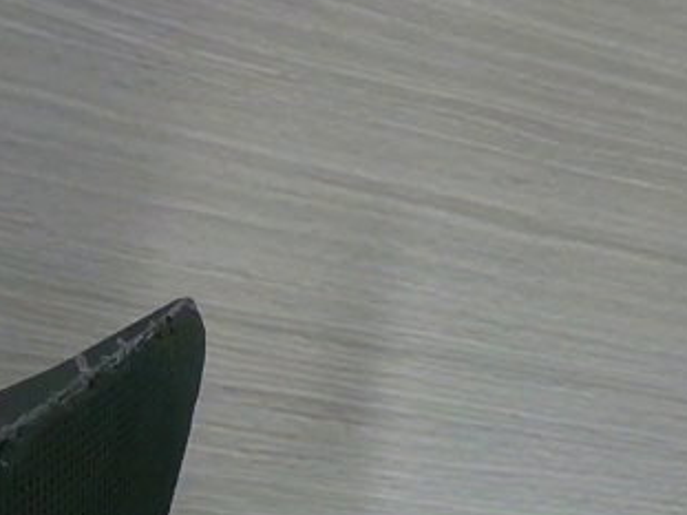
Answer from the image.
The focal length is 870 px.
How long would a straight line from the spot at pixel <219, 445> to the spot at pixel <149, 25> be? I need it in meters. 0.174 m
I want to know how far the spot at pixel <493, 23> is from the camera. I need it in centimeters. 39.8 cm
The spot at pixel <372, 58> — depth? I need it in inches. 15.1 in
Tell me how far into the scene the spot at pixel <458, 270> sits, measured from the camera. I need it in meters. 0.370 m
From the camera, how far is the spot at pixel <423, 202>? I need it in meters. 0.373 m
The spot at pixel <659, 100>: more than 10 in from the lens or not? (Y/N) Y
